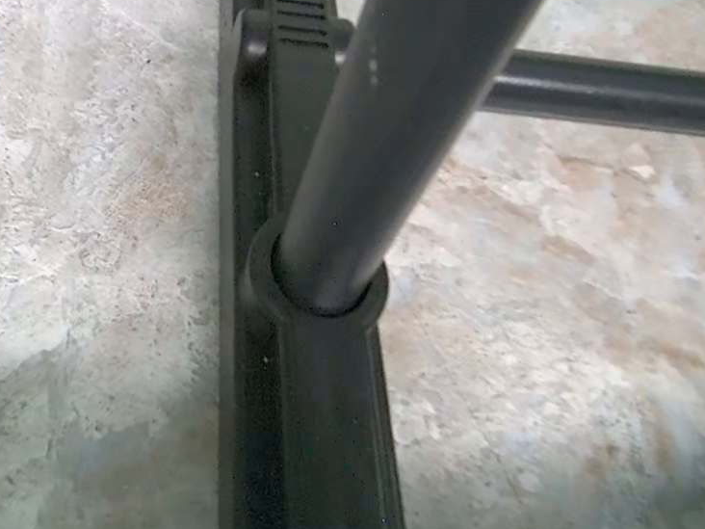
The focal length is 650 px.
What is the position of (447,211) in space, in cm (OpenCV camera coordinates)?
(2.8, -1.7, 23.0)

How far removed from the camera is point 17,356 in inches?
6.45

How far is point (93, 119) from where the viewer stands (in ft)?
0.670

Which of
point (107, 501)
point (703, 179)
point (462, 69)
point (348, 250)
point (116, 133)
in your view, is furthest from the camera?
point (703, 179)

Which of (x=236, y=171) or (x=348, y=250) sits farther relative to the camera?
(x=236, y=171)

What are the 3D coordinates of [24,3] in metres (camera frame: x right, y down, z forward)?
(-0.125, -0.094, 0.220)

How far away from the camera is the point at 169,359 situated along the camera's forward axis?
0.581ft

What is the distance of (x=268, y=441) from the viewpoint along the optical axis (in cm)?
14.4

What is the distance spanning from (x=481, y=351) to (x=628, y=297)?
0.055 m

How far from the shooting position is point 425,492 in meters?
0.186

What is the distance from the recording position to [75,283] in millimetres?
178

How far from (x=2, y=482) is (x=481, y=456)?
0.126 m

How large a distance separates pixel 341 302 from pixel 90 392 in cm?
7.3

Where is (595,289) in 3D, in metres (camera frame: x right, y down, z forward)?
(0.071, 0.006, 0.233)

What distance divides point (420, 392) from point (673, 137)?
14.7 centimetres

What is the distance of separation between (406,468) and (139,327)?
0.080 meters

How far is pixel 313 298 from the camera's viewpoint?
14.8 centimetres

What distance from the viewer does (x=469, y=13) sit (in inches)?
3.39

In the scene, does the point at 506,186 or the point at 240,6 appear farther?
the point at 506,186

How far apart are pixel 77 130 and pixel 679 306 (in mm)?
199

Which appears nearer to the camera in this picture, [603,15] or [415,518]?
[415,518]

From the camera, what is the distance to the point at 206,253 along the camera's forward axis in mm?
195

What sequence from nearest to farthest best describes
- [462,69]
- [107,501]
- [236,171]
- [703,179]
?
[462,69], [107,501], [236,171], [703,179]
